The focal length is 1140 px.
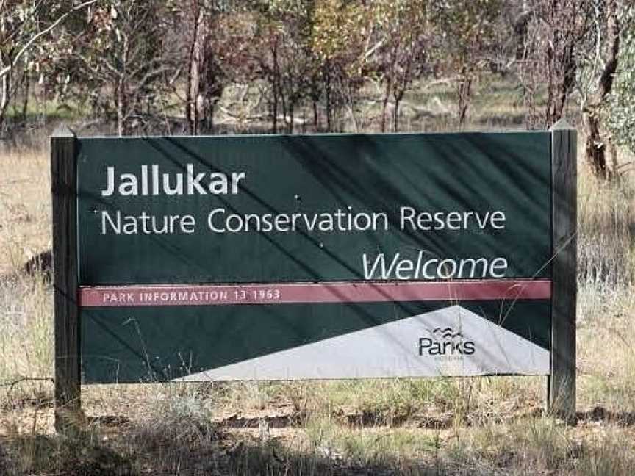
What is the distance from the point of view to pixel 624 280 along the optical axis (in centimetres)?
841

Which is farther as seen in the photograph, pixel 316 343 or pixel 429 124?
pixel 429 124

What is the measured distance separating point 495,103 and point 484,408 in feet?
86.5

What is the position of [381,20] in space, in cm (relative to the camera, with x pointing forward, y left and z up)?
(1783, -101, 340)

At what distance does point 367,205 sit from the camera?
214 inches

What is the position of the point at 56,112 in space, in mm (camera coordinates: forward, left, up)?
(28109, 6425, 3090)

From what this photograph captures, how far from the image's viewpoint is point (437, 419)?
5.61 metres

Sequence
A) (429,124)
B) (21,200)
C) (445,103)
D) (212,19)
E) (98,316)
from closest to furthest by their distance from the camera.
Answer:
(98,316), (21,200), (212,19), (429,124), (445,103)

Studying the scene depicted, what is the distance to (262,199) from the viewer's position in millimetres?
5426

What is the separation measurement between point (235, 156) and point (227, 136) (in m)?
0.10

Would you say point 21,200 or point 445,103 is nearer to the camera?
point 21,200

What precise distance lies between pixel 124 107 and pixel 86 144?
14.1m

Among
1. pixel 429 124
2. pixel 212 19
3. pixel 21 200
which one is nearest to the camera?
pixel 21 200

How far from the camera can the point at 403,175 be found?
5441 millimetres

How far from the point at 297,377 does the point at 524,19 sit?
58.4ft

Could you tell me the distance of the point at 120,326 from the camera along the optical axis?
5395 millimetres

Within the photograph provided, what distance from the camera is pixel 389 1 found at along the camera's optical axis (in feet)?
57.3

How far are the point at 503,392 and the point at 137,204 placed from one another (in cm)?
218

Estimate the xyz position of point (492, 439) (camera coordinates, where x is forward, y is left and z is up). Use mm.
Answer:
(5219, -799, -924)

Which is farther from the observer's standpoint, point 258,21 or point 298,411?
point 258,21

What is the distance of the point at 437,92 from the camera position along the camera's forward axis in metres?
32.4

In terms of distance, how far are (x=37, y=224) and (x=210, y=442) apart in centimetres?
784

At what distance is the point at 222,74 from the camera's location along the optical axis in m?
20.8
